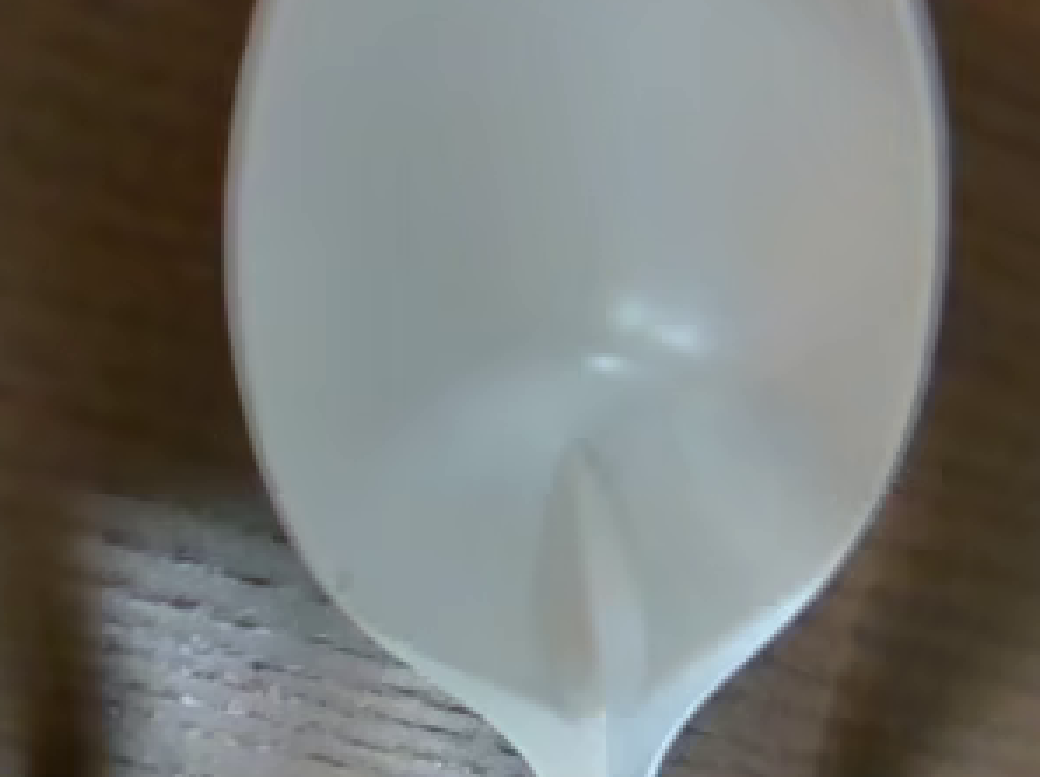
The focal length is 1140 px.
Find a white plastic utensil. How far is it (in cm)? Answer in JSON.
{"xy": [590, 155], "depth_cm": 6.2}
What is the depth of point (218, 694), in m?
0.089
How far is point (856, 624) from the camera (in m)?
0.088
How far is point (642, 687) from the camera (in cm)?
7.8
